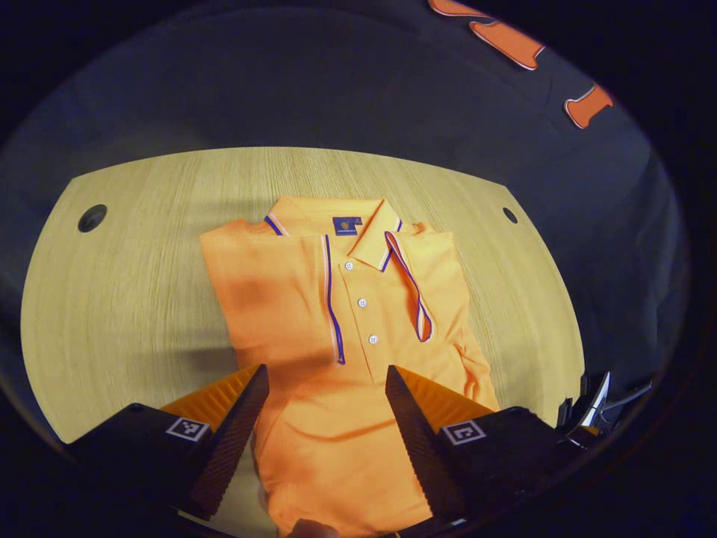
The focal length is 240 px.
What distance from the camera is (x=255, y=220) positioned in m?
0.269

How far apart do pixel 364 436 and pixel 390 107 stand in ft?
1.687

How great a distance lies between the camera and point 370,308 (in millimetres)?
255

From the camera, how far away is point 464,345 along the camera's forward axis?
26.5 centimetres

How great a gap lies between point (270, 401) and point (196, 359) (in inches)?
3.23

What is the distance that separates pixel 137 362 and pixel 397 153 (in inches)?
22.38

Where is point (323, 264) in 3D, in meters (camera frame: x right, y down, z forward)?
(-0.039, -0.006, 0.260)

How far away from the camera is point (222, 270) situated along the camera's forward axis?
219 millimetres

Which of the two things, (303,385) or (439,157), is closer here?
(303,385)

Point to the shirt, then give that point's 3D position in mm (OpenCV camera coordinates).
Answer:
(343, 329), at (-14, 68, 232)

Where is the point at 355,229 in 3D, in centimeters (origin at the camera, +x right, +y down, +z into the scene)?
(-0.3, -5.8, 30.8)

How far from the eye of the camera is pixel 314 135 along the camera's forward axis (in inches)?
14.11

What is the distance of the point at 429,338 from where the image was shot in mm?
255

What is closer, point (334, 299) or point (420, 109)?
point (334, 299)

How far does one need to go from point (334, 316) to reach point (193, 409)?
17.0 centimetres

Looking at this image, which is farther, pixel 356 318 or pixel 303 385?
pixel 356 318

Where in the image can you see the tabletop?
(127,299)

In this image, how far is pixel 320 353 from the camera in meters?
0.210

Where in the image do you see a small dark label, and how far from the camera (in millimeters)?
[345,225], 307 millimeters

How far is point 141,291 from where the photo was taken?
0.172 m
